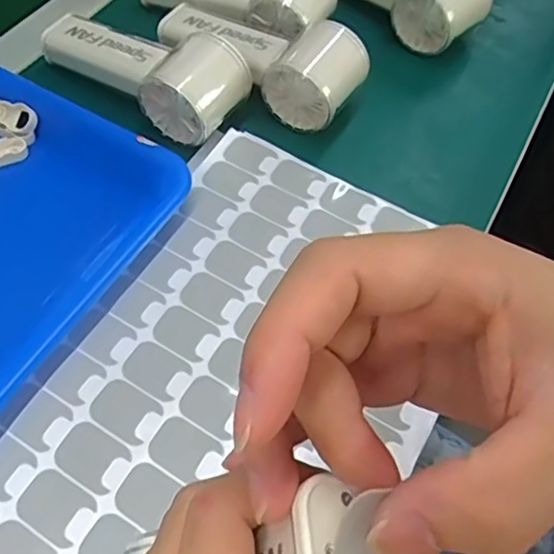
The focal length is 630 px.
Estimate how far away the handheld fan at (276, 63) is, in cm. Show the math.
Edges: (170, 11), (332, 120)
Physical size ≈ 14.0 cm
Apparent size = √((332 - 170)² + (120 - 11)²) = 195 px
Depth = focal length · physical size / apparent size = 630 · 14.0 / 195 = 45.2 cm
